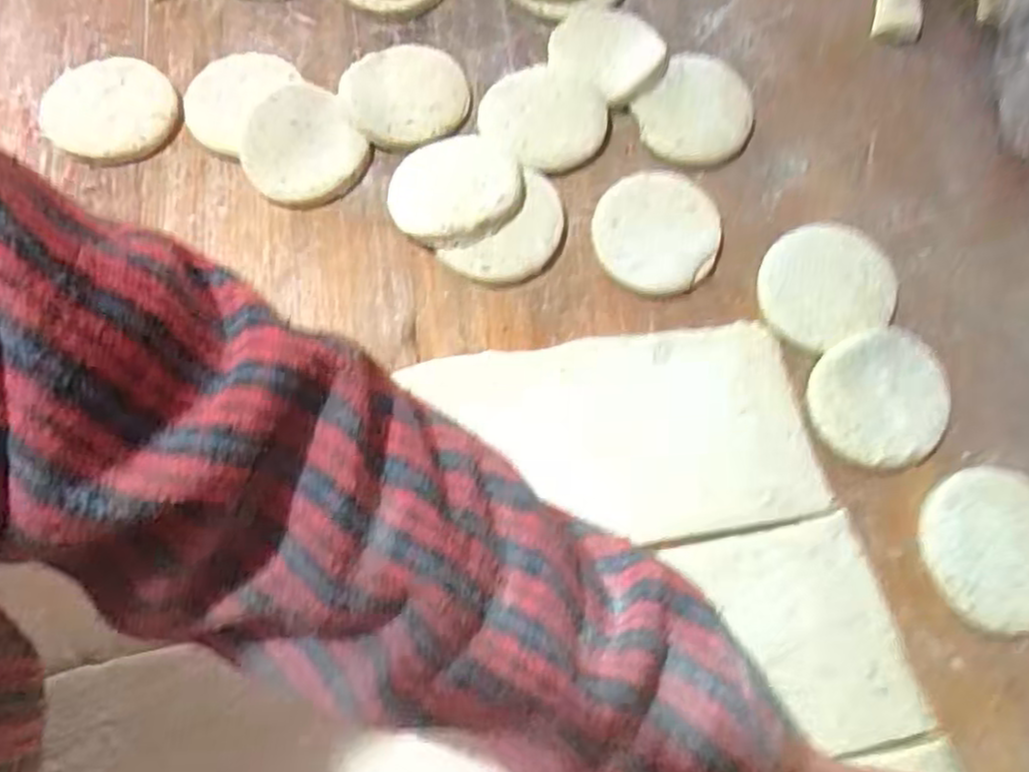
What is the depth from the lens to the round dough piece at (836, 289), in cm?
40.9
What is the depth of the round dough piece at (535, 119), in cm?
44.4
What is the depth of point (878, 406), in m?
0.381
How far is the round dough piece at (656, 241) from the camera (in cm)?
41.9
